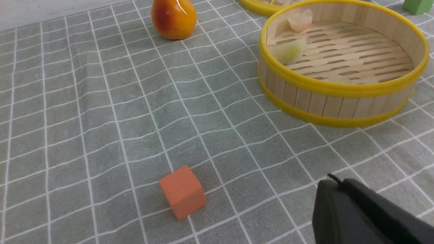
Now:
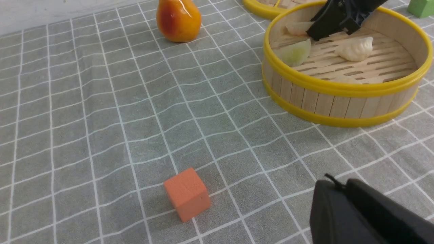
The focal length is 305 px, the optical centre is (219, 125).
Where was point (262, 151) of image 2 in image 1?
[258, 149]
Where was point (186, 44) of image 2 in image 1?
[181, 42]
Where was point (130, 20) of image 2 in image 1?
[125, 18]
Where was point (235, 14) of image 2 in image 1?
[230, 11]
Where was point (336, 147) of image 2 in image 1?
[331, 144]
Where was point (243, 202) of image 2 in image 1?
[239, 200]
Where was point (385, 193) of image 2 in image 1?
[380, 190]
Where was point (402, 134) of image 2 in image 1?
[397, 130]
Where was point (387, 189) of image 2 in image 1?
[382, 185]
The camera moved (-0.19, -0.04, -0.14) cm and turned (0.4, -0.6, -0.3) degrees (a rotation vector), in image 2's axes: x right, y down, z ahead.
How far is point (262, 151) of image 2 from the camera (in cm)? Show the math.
Match in image 1: (258, 149)
Lens distortion: small
Without the rotation = (258, 149) rotated by (-0.4, 0.6, 0.3) degrees = (261, 151)
Shift in x = 261 - 262 = -1 px, too small to triangulate
Depth: about 38.6 cm
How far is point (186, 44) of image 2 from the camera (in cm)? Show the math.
Match in image 1: (181, 42)
Lens distortion: small
Without the rotation = (181, 42) rotated by (-0.4, 0.6, 0.3) degrees = (185, 44)
Shift in x = 185 - 186 = -1 px, too small to triangulate
Depth: about 56.9 cm
